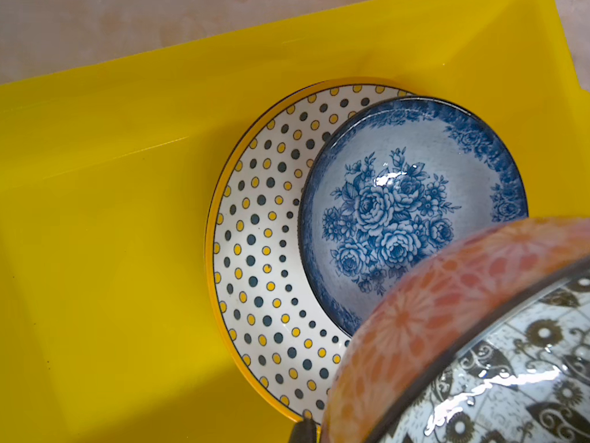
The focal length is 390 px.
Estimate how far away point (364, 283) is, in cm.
22.2
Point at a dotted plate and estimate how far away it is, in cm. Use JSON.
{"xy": [289, 344], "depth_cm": 24.2}
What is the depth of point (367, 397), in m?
0.072
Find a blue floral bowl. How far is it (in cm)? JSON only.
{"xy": [416, 178], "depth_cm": 23.0}
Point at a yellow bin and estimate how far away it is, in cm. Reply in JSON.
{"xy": [74, 440], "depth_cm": 23.5}
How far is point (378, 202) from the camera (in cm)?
23.1
